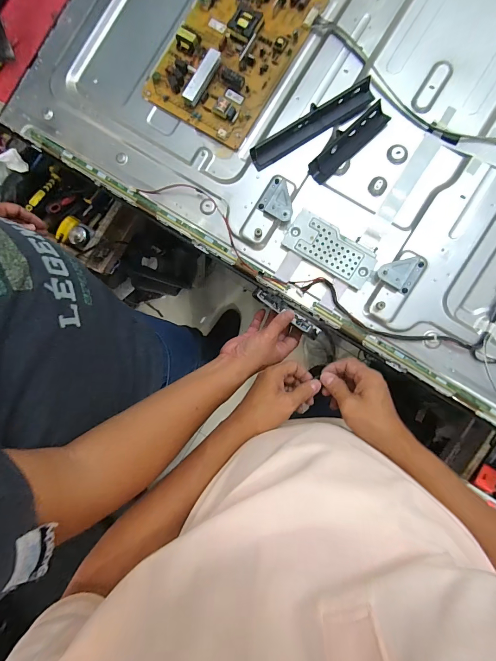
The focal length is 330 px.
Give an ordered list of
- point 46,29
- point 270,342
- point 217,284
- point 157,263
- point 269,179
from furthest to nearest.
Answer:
1. point 217,284
2. point 157,263
3. point 46,29
4. point 269,179
5. point 270,342

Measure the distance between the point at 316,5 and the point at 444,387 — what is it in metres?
0.644

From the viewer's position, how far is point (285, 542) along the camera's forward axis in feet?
0.805

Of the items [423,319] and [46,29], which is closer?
[423,319]

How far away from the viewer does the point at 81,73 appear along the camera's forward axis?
1.862 ft

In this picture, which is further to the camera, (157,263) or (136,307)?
(136,307)

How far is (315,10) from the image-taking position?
1.752 feet

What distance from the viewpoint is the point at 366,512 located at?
0.849 feet

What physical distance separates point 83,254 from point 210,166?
12.90 inches

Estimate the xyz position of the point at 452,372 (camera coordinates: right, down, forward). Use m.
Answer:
(0.316, 0.065, 0.509)

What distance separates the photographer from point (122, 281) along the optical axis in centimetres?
124.4

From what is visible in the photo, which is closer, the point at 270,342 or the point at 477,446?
the point at 270,342

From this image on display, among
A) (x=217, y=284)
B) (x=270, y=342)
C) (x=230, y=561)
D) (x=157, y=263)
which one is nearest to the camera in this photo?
(x=230, y=561)

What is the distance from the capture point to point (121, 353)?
0.479 metres

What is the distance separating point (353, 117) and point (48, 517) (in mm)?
648

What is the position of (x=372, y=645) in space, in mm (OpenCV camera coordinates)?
(68, 171, 179)

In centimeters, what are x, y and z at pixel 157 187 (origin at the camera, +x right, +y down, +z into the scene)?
(-15.1, -23.9, 55.2)

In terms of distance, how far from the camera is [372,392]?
0.392m

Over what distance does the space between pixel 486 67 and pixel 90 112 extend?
25.59 inches

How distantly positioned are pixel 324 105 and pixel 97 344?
491 mm

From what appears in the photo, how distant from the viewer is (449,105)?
52.5cm

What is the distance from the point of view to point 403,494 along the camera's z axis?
29.6cm

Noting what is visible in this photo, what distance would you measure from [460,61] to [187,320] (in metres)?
1.083
